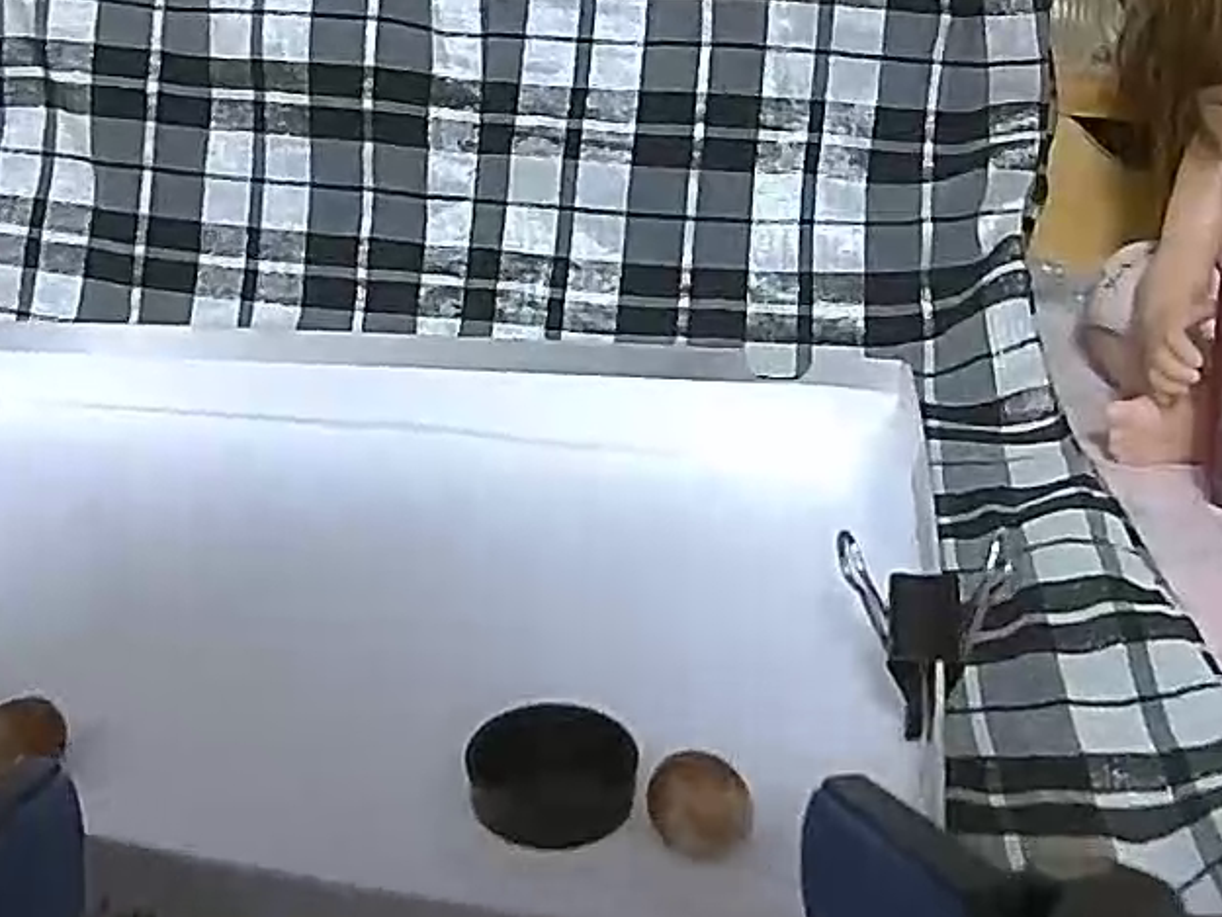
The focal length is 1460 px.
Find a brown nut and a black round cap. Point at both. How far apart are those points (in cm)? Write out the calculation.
Brown nut: at (695, 792), depth ≈ 27.0 cm
Black round cap: at (554, 775), depth ≈ 28.4 cm
Difference in the image plane ≈ 2.6 cm
Depth difference = 28.4 - 27.0 = 1.4 cm
Total distance = √(difference in the image plane² + depth difference²) = √(2.6² + 1.4²) = 3.0 cm
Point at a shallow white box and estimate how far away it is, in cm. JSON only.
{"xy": [272, 562], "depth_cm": 38.4}
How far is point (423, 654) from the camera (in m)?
0.342
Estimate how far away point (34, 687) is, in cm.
33.6
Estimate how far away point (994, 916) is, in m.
0.094
